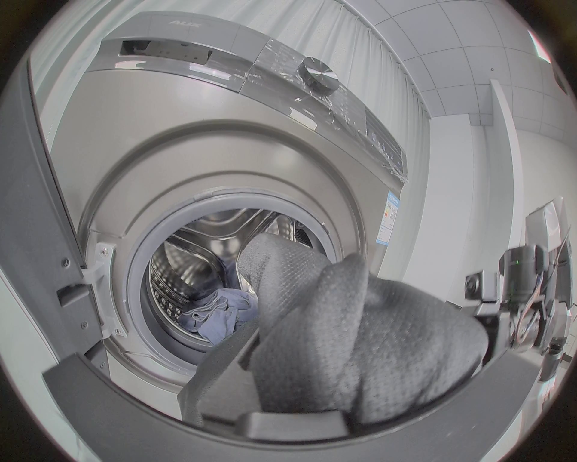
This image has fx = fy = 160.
[INFO] the surface at [202, 101] vs the blue garment farther: blue garment
